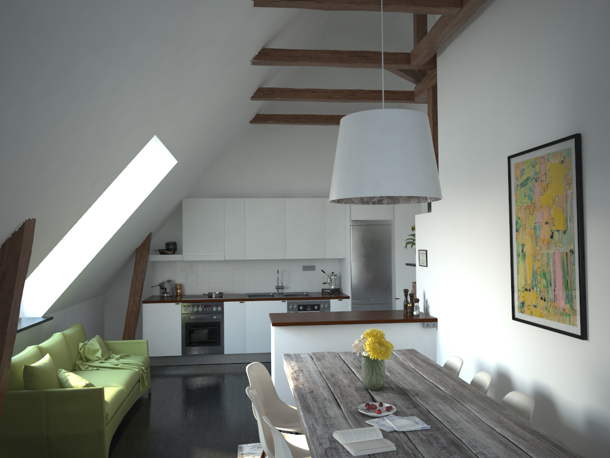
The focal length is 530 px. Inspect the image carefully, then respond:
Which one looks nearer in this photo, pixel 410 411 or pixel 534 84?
pixel 410 411

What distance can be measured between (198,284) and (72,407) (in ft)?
13.6

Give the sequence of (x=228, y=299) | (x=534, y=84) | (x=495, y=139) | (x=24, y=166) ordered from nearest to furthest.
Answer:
(x=24, y=166)
(x=534, y=84)
(x=495, y=139)
(x=228, y=299)

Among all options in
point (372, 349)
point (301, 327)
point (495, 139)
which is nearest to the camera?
point (372, 349)

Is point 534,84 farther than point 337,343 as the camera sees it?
No

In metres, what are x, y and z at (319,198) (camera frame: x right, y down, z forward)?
(0.22, -0.45, 7.91)

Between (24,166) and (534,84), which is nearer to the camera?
(24,166)

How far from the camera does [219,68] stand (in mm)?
4484

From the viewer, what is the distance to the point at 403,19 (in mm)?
7166

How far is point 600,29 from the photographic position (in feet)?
9.45

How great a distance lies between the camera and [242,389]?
6159mm

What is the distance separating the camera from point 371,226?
25.1 feet

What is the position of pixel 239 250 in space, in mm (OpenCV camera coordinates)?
(-958, 319, 7755)

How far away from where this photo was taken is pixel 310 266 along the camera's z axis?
8306 millimetres

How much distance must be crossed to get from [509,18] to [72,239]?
461 cm

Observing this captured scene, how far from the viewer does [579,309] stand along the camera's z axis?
3.04m

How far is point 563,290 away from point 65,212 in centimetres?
337

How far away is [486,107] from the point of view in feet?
13.9

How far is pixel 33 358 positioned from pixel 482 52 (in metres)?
4.48

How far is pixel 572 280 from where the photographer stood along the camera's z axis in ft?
10.2

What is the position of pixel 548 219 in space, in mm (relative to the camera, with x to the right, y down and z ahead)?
(1538, -62, 3330)

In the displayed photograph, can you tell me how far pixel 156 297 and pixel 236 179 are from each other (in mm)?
2149

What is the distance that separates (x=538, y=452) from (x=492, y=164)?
242 centimetres
